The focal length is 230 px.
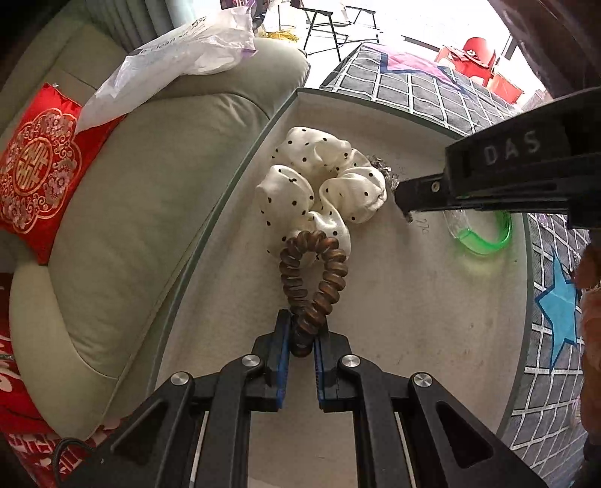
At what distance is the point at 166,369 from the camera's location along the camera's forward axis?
0.335ft

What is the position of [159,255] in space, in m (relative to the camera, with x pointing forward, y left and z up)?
(0.293, 0.211, 0.002)

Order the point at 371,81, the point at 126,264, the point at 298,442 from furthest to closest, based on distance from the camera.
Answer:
the point at 126,264, the point at 371,81, the point at 298,442

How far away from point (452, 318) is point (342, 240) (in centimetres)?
9.3

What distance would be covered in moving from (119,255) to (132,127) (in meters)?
0.294

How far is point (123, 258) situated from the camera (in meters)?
0.262

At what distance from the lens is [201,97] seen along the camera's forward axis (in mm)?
333

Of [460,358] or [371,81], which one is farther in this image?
[371,81]

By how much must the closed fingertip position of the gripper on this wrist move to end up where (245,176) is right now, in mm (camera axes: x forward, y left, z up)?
(7, 36, 85)

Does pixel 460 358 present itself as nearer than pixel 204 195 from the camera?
Yes

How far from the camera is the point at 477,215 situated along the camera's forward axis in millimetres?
150

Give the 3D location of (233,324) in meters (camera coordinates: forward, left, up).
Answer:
(0.131, 0.042, -0.041)

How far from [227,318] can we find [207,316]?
0.013 meters

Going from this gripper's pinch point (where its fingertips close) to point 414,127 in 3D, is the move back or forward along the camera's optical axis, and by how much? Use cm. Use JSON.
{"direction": "forward", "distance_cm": 2.2}

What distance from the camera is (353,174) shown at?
130 millimetres

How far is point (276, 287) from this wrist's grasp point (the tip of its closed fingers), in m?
0.024

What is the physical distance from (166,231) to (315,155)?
266mm

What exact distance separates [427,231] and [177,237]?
1.044ft

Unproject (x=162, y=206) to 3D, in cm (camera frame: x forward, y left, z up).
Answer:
(28.7, 20.5, 7.3)

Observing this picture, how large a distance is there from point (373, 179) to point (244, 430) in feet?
0.456

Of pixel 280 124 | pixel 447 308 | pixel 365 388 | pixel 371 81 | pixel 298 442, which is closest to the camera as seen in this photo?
pixel 365 388

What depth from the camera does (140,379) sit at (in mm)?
290

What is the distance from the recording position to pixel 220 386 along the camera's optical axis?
0.063 metres

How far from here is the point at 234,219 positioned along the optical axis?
0.453 ft

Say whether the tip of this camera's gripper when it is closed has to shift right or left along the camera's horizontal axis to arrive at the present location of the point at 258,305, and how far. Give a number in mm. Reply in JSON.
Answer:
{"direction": "left", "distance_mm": 26}

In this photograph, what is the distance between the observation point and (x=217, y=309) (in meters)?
0.133

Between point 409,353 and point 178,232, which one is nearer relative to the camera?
point 409,353
